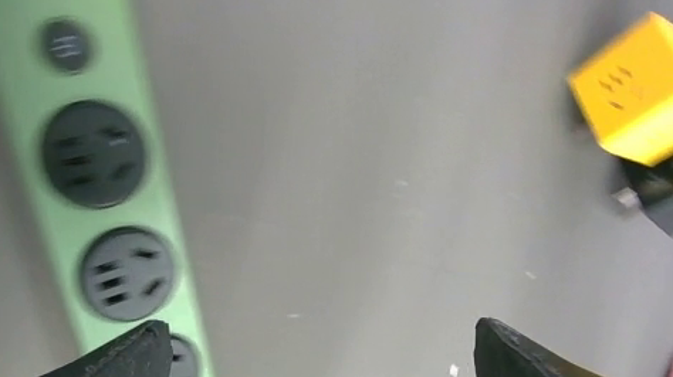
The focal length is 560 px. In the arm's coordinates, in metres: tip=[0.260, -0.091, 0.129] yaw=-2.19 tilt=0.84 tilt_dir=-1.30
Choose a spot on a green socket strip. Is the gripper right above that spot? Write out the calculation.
Green socket strip: pixel (48, 9)
Where the gripper would land: (194, 265)
Gap right in the image ≈ -0.045 m
Gap up in the image ≈ 0.089 m
Image right, in the arm's axes = (cos(yaw), sin(yaw)) = (cos(-2.19), sin(-2.19)) = (-0.580, -0.814)
Image up, in the arm's axes = (-sin(yaw), cos(yaw)) = (0.814, -0.580)
Move = gap right · image right + gap up · image up = -0.045 · (-0.580, -0.814) + 0.089 · (0.814, -0.580) = (0.099, -0.015) m
New position = tip + move = (0.260, -0.091) + (0.099, -0.015) = (0.359, -0.106) m
Length of the move = √(0.099² + (-0.015)²) = 0.100 m
Lined up (within 0.02 m)? 0.100 ≥ 0.02, so no
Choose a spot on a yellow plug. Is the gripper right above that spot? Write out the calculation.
Yellow plug: pixel (652, 94)
Where the gripper would land: (194, 265)
Gap right in the image ≈ 0.270 m
Gap up in the image ≈ 0.068 m
Image right, in the arm's axes = (cos(yaw), sin(yaw)) = (cos(-2.19), sin(-2.19)) = (-0.580, -0.814)
Image up, in the arm's axes = (-sin(yaw), cos(yaw)) = (0.814, -0.580)
Move = gap right · image right + gap up · image up = 0.270 · (-0.580, -0.814) + 0.068 · (0.814, -0.580) = (-0.101, -0.259) m
New position = tip + move = (0.260, -0.091) + (-0.101, -0.259) = (0.159, -0.350) m
Length of the move = √((-0.101)² + (-0.259)²) = 0.278 m
Lined up (within 0.02 m)? 0.278 ≥ 0.02, so no
